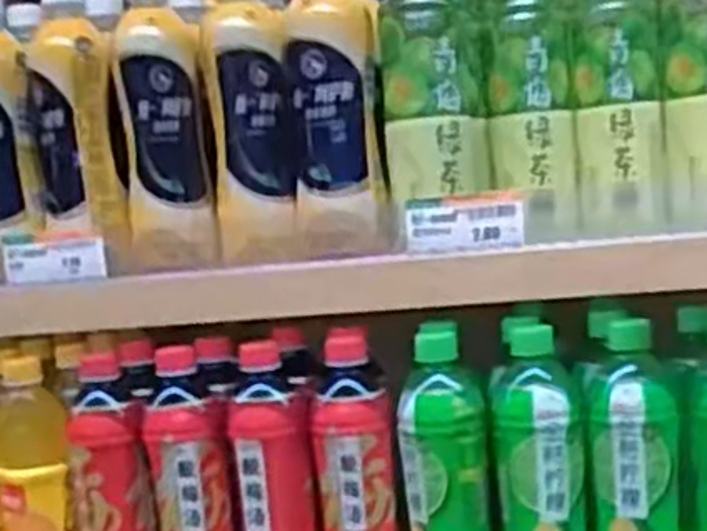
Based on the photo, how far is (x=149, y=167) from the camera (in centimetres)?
77.1

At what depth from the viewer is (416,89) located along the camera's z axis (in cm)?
73.9

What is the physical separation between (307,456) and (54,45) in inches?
14.24

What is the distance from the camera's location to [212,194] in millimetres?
786

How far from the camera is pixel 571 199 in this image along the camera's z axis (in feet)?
2.595

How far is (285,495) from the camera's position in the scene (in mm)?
789

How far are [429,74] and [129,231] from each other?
253mm

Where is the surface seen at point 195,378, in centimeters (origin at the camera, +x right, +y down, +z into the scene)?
(-12.5, 8.9, 81.9)

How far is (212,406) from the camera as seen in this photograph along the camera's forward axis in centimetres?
80.7

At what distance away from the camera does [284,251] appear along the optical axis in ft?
2.508

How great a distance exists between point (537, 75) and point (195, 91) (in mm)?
251

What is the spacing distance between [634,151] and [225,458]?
0.387 meters

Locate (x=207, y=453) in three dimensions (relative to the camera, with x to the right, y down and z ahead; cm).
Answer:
(-11.4, 14.6, 79.8)

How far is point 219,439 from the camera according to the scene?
80.2 cm

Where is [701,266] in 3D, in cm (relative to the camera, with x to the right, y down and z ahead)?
(22.9, 0.1, 68.6)

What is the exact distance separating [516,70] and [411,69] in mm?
85

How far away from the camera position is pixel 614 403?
0.725 m

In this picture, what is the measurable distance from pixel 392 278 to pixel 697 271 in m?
0.209
